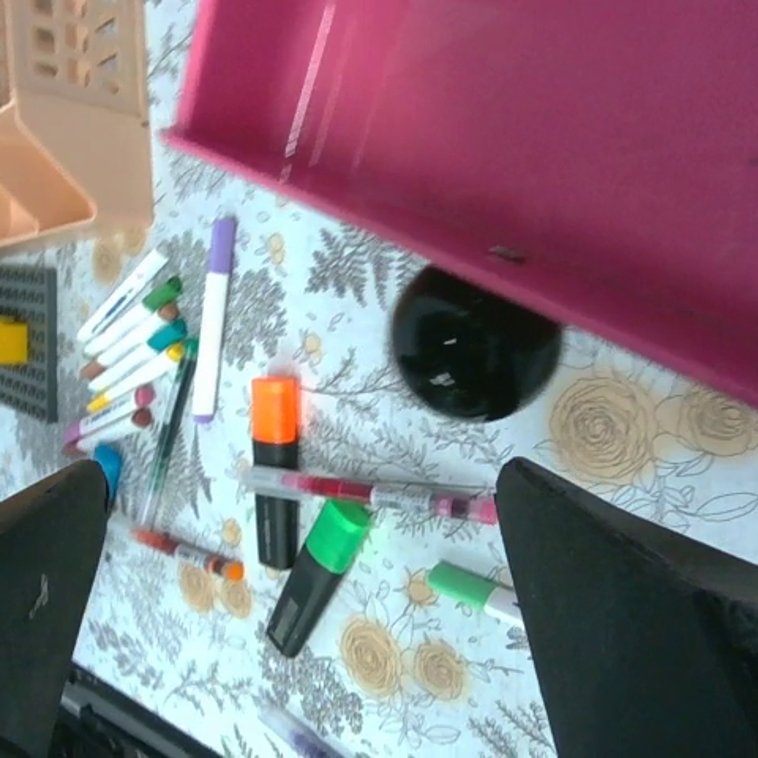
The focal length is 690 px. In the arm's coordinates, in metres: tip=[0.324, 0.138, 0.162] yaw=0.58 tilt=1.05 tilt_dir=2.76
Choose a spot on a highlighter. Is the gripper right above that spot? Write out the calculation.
Highlighter: at (341, 521)
Going straight down, the gripper lands at: (594, 408)
Error right in the picture ≈ -0.113 m
Error up in the picture ≈ -0.062 m
Picture right, in the arm's axes = (cos(yaw), sin(yaw)) = (cos(0.58), sin(0.58)) = (0.836, 0.548)
Picture up, in the arm's axes = (-sin(yaw), cos(yaw)) = (-0.548, 0.836)
Move = error right × picture right + error up × picture up = -0.113 × (0.836, 0.548) + (-0.062) × (-0.548, 0.836) = (-0.060, -0.114) m
New position = tip + move = (0.324, 0.138) + (-0.060, -0.114) = (0.264, 0.024) m
Distance to move = √((-0.060)² + (-0.114)²) = 0.129 m
Lined up (within 0.02 m)? 0.129 ≥ 0.02, so no
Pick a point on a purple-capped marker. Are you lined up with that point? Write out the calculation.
Purple-capped marker: at (226, 228)
Going straight down, the gripper lands at: (594, 408)
Error right in the picture ≈ -0.207 m
Error up in the picture ≈ 0.089 m
Picture right, in the arm's axes = (cos(yaw), sin(yaw)) = (cos(0.58), sin(0.58)) = (0.836, 0.548)
Picture up, in the arm's axes = (-sin(yaw), cos(yaw)) = (-0.548, 0.836)
Move = error right × picture right + error up × picture up = -0.207 × (0.836, 0.548) + 0.089 × (-0.548, 0.836) = (-0.222, -0.039) m
New position = tip + move = (0.324, 0.138) + (-0.222, -0.039) = (0.102, 0.099) m
Distance to move = √((-0.222)² + (-0.039)²) = 0.225 m
Lined up (within 0.02 m)? 0.225 ≥ 0.02, so no
